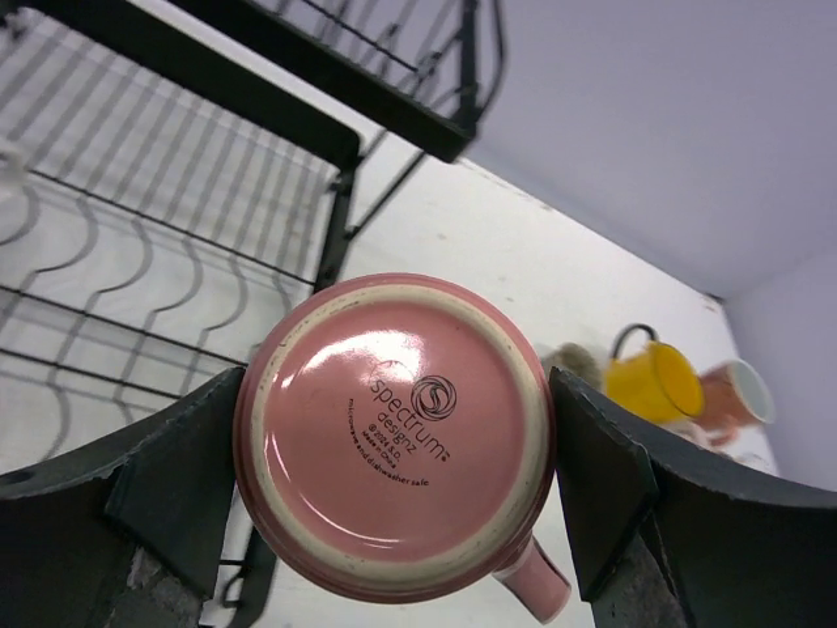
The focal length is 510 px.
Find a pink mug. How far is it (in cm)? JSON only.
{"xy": [395, 432], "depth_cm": 11.9}
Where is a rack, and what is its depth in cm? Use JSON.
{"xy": [170, 223], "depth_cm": 39.1}
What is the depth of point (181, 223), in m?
0.396
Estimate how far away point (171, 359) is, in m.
0.348
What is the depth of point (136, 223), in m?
0.375
